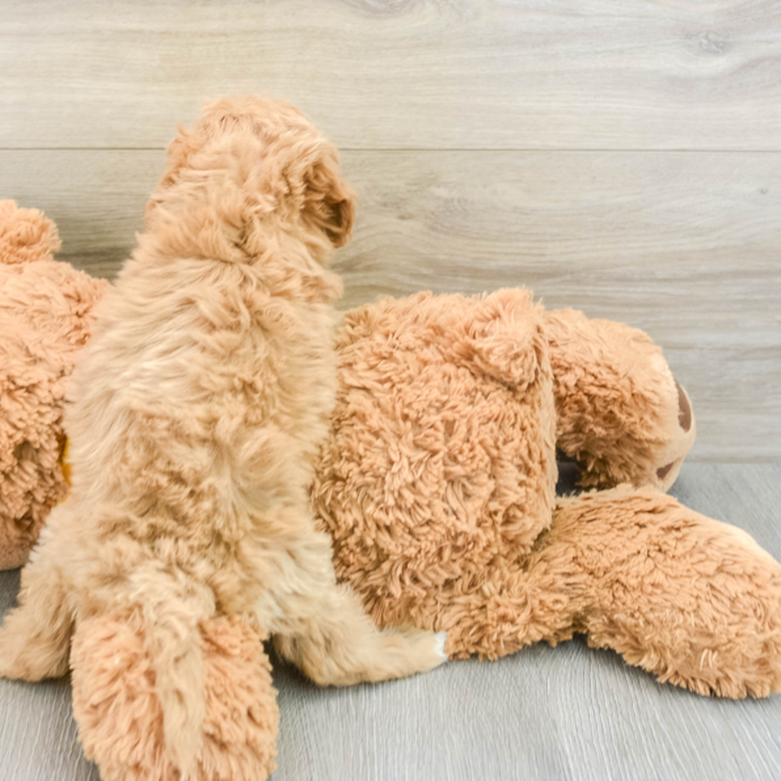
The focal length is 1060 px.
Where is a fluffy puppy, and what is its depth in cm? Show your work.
Pixel: (210, 434)
Endpoints: (178, 769), (262, 98)
Size in the image = sqrt((262 - 178)^2 + (769 - 98)^2) = 676 px
Actual size: about 28.7 cm
Distance = focal length * actual size / size in the image = 1060 * 28.7 / 676 = 45.0 cm
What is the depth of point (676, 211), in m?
0.597
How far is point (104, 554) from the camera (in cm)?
43.5
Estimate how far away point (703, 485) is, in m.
0.652
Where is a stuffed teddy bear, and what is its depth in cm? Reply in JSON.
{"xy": [15, 359], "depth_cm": 49.9}
